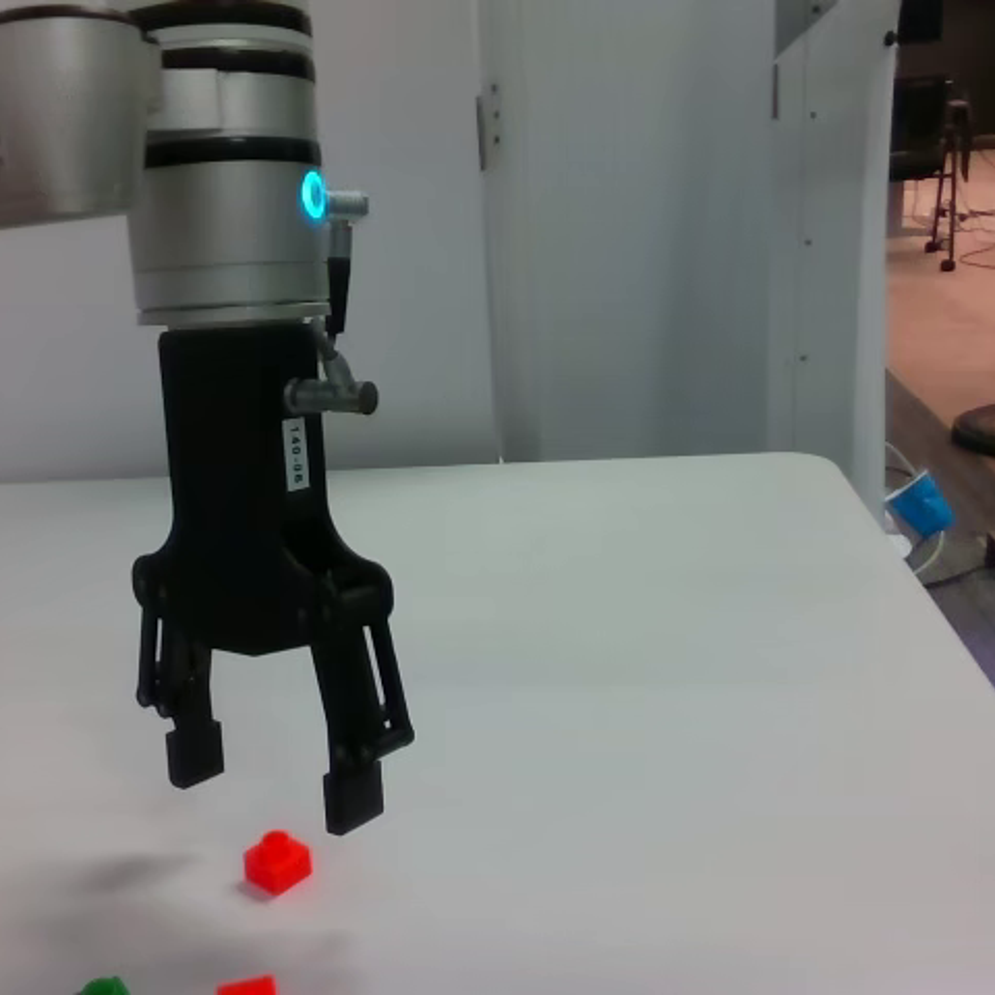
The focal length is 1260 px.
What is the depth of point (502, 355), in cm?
79.7
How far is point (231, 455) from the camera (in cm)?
30.8
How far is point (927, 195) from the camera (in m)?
4.845
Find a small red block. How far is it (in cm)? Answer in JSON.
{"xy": [280, 861], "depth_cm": 39.1}
